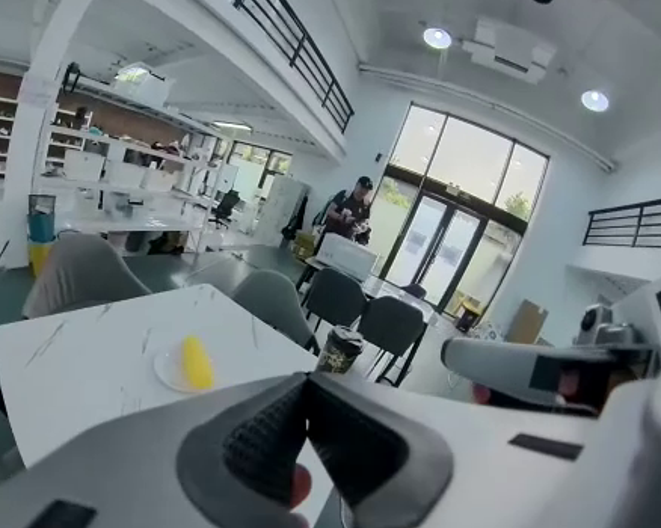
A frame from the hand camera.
> I'm trying to tell which is farther from the camera, the point at (154, 138) or the cob near (193, 361).
point at (154, 138)
> The point at (251, 344): less than 0.3 m from camera? Reply YES or NO.
NO.
> what depth is the point at (240, 71) at
Give it in metres. Just the number.
1.96
> Depth reading at the point at (236, 168)? Give it in metres. Just the number.
5.60
> depth of the point at (447, 239)
Give it in metres. Just the number.
4.76
> What's the depth to the point at (192, 106)? Give it in metres. Just the number.
4.12
> Give me the depth of the point at (381, 242). Give it in metres. Just the number.
5.17
> how far is the cob near (193, 361) from the point at (192, 106) in real life
Give it in metres. Just the number.
6.13
